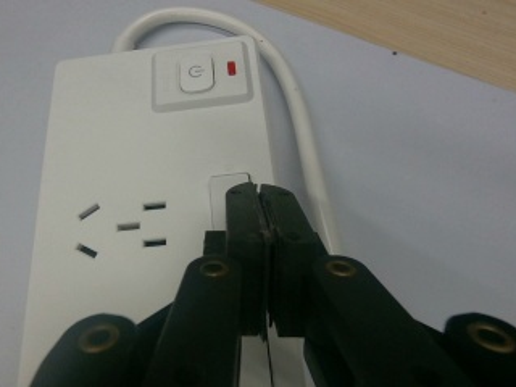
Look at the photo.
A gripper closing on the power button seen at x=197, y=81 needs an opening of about 1.3 cm.
